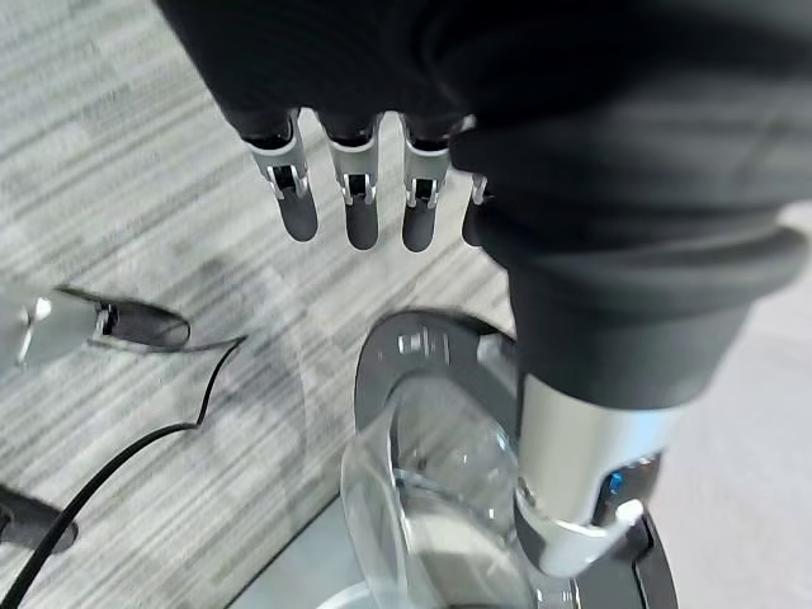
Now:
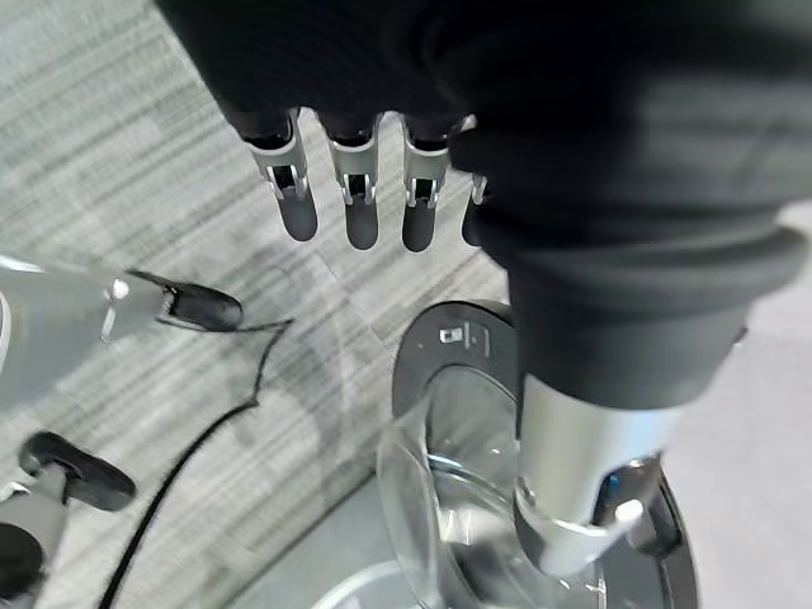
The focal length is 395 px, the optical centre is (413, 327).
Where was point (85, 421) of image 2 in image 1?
[15, 458]
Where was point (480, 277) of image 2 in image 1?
[439, 284]
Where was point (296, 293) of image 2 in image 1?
[248, 307]
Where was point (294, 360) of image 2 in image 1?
[250, 378]
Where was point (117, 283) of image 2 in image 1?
[40, 302]
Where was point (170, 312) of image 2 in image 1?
[105, 332]
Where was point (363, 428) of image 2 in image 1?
[329, 443]
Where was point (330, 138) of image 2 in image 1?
on the gripper
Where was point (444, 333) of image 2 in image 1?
[403, 342]
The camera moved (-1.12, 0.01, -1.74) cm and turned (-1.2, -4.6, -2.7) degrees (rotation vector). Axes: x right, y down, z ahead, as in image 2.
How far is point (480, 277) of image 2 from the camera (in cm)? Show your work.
In image 1: (439, 284)
Lens distortion: small
Without the rotation = (439, 284) rotated by (1.2, 4.6, 2.7) degrees = (473, 277)
Shift in x = 473 − 480 = -7 px, too small to triangulate
Depth ≈ 83.7 cm
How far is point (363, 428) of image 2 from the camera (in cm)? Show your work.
In image 1: (329, 443)
Lens distortion: small
Without the rotation = (329, 443) rotated by (1.2, 4.6, 2.7) degrees = (357, 429)
Shift in x = 357 − 363 = -6 px, too small to triangulate
Depth ≈ 80.8 cm
